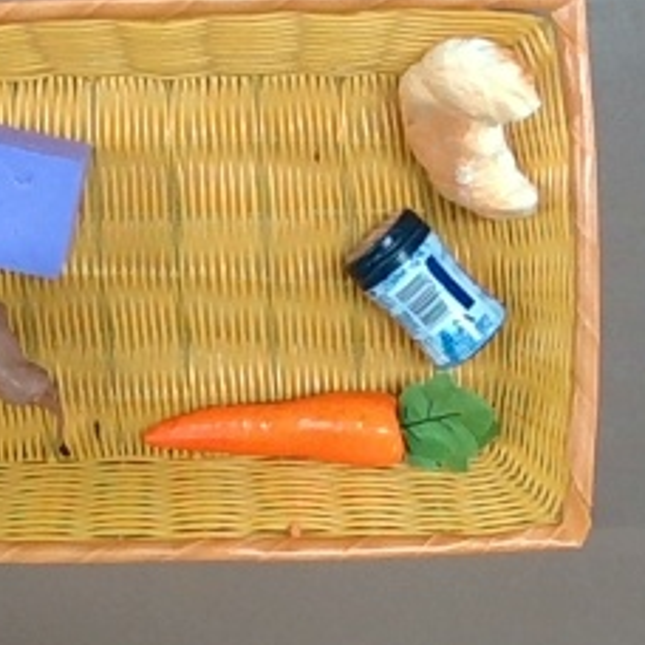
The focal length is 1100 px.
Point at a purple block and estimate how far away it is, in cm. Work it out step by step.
Location: (15, 213)
Endpoints: (4, 266), (30, 133)
Size in the image = sqrt((30 - 4)**2 + (266 - 133)**2) = 136 px
True size ~ 6.9 cm
Distance = focal length * true size / size in the image = 1100 * 6.9 / 136 = 55.8 cm
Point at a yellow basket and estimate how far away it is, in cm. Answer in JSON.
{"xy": [241, 125], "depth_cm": 59.2}
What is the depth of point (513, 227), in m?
0.573
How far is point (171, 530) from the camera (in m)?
0.583
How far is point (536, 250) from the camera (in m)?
0.568
